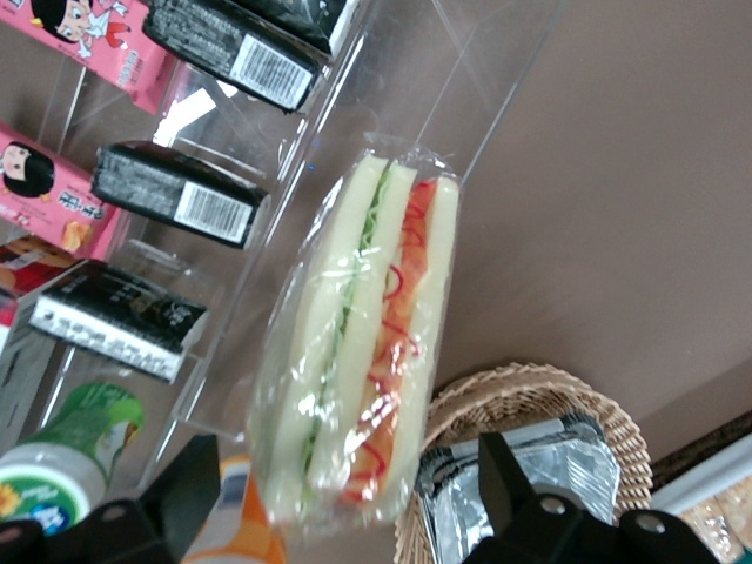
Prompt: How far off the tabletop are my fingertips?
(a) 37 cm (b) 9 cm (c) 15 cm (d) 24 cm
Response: d

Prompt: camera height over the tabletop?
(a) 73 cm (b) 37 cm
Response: b

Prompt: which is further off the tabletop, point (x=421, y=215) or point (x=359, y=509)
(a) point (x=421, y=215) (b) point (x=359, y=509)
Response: b

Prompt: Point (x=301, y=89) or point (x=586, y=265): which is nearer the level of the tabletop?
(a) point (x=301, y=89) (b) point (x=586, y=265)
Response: b

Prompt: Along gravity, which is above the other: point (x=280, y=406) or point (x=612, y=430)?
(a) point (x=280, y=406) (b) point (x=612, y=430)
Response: a

